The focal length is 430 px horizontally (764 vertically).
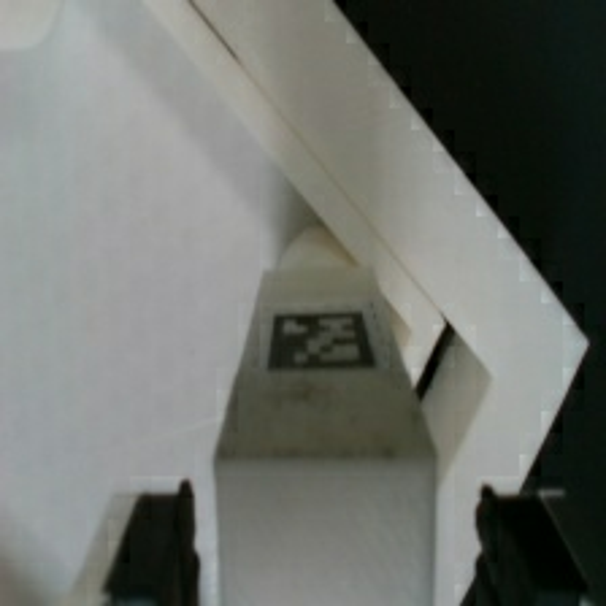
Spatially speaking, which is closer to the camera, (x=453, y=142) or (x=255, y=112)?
(x=255, y=112)

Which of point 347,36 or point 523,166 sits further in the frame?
point 523,166

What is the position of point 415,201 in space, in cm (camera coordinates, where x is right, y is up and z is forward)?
(3.0, 1.5, 11.8)

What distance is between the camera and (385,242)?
12.0 centimetres

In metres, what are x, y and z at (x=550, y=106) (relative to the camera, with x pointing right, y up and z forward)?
(0.080, 0.035, 0.141)

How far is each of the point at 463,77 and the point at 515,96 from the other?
0.017 m

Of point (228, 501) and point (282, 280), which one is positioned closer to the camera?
point (228, 501)

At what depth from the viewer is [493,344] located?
12.5 centimetres

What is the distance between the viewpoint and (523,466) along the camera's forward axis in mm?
132

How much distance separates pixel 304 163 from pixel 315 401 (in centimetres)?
5.8

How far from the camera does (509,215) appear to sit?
0.146 metres

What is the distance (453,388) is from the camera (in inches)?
5.59

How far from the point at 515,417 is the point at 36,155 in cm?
16.2

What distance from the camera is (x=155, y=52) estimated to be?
0.455 ft

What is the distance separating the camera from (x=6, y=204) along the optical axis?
14.7 centimetres

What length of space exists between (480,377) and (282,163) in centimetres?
7.1

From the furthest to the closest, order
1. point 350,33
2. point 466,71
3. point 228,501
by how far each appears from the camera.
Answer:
point 466,71, point 350,33, point 228,501

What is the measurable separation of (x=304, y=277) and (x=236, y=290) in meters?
0.041

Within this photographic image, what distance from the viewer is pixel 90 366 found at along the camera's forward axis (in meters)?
0.155

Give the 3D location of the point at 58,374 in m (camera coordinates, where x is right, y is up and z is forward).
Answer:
(-0.091, -0.016, 0.156)

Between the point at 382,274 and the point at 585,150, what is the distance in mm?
78

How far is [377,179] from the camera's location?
0.117 m

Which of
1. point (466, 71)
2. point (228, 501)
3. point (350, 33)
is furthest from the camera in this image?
point (466, 71)
